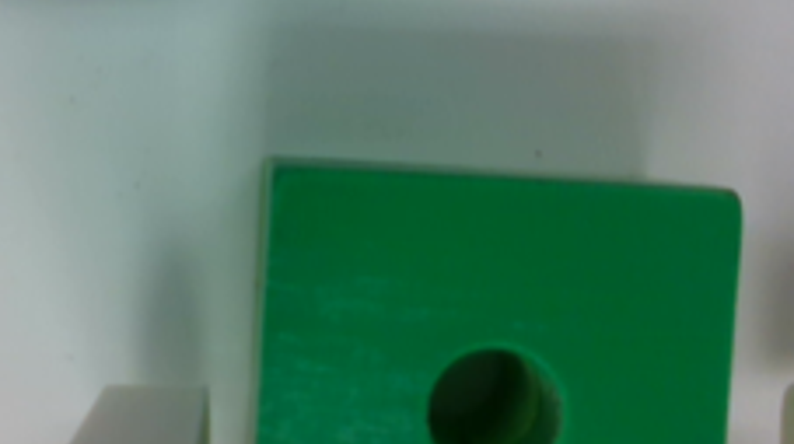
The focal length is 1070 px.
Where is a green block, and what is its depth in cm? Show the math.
Pixel: (428, 442)
Endpoints: (263, 358), (728, 379)
Size in pixels = sqrt((728 - 263)^2 + (379 - 358)^2) = 465 px
Physical size ≈ 5.8 cm
Distance from the camera = focal length * physical size / size in pixels = 1070 * 5.8 / 465 = 13.3 cm
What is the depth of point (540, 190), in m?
0.135
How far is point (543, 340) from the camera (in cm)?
13.5
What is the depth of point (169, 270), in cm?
16.2
